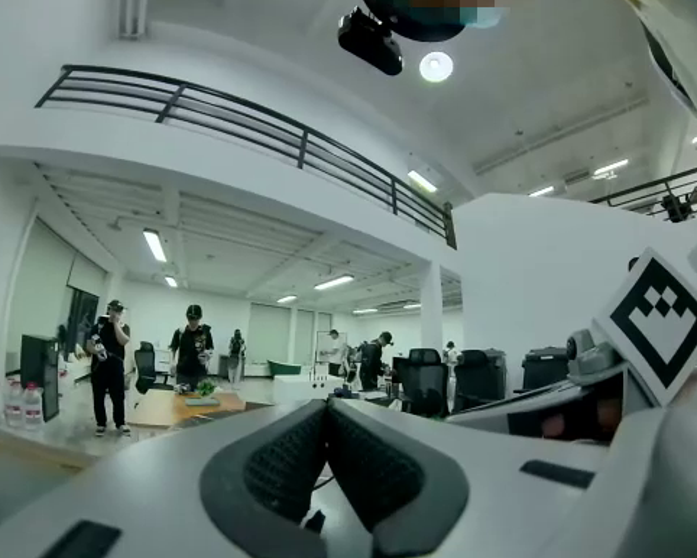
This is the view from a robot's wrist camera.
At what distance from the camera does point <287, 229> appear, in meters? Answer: 2.992
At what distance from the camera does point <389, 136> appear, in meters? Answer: 4.039
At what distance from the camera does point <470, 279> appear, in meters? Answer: 3.997
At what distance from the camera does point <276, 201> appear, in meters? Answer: 2.030
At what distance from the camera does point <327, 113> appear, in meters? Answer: 3.186
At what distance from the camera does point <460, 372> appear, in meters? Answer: 2.132
